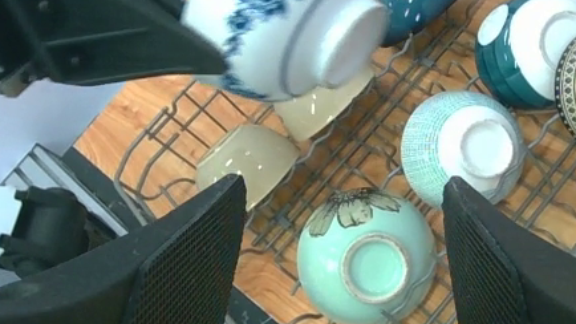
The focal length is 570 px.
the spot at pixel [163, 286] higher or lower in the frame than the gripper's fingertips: lower
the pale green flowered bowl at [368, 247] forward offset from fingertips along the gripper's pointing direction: 12.4 cm
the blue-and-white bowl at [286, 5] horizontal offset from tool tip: 2.8 cm to the left
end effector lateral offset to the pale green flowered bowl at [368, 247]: 0.8 cm to the right
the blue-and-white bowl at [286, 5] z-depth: 24.4 cm
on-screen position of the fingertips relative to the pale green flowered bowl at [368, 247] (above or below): above
